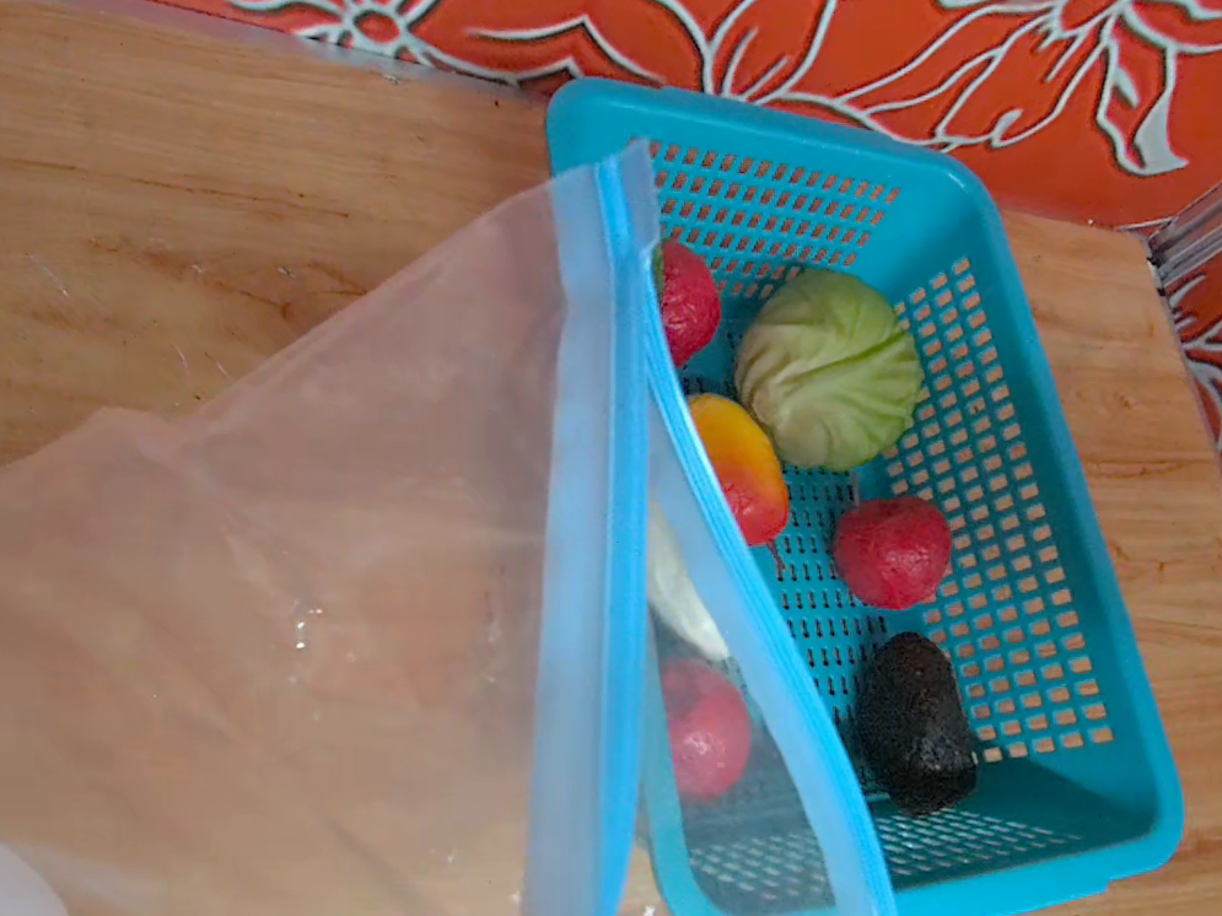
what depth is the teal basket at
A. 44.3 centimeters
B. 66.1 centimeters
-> A.
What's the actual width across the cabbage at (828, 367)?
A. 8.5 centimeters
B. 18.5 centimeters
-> A.
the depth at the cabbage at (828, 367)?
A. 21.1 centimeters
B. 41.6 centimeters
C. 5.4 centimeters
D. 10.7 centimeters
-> B.
